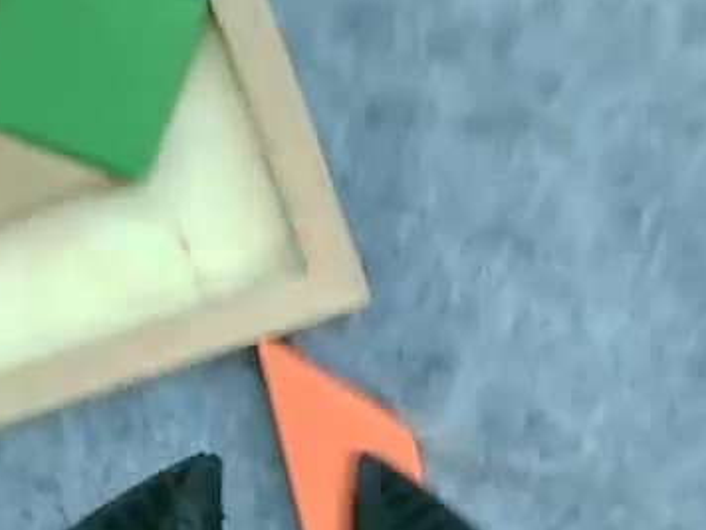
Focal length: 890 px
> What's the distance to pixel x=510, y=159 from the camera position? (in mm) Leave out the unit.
174
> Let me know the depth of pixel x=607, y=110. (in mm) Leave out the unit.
174
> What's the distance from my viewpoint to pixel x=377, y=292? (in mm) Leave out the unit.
176
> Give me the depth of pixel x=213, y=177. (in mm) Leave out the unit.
166
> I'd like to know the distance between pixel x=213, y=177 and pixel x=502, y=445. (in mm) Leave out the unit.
78
